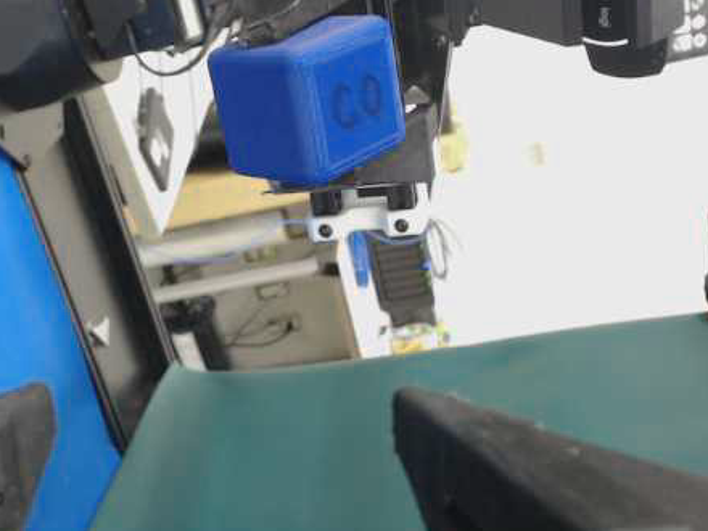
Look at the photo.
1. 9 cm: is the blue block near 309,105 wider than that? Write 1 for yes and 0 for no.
0
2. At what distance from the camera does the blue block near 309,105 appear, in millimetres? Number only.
293
